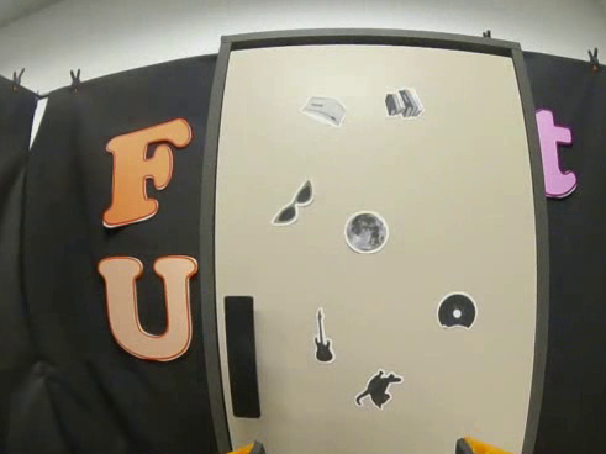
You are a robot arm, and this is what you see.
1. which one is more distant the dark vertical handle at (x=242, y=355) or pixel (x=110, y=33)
pixel (x=110, y=33)
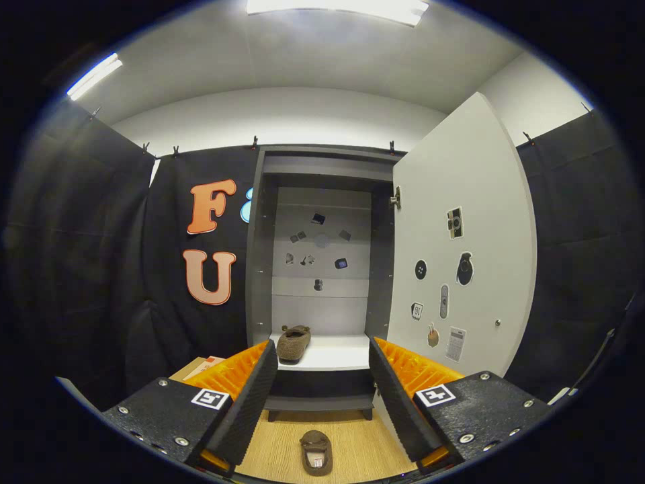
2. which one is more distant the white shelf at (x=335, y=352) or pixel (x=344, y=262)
pixel (x=344, y=262)
